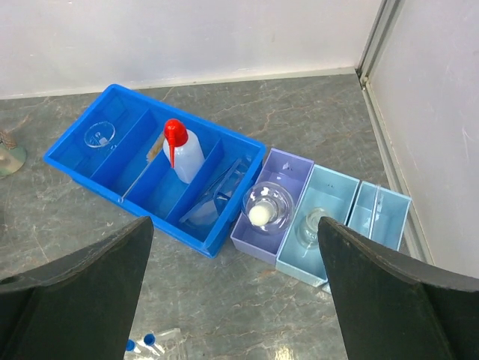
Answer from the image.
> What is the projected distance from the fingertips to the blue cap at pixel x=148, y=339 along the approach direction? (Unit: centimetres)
1.3
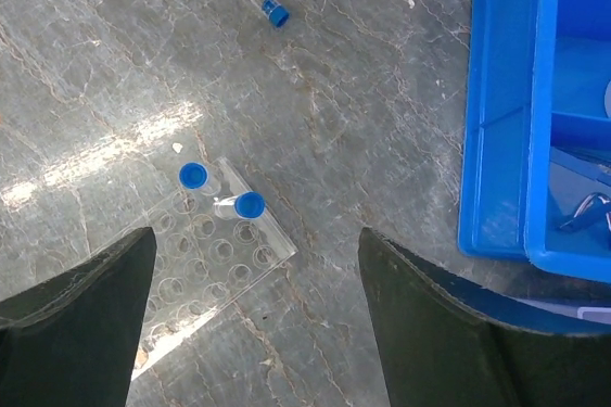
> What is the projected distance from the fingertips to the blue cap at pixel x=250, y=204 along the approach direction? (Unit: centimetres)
4.3
